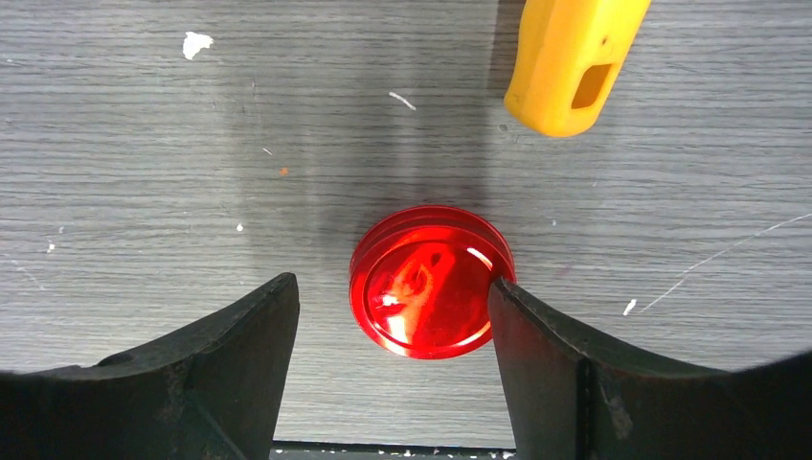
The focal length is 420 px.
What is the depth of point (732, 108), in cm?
13.0
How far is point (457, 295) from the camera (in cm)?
14.6
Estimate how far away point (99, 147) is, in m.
0.141
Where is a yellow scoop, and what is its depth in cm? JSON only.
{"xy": [576, 33], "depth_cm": 9.6}
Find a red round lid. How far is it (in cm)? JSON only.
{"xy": [432, 254], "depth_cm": 13.9}
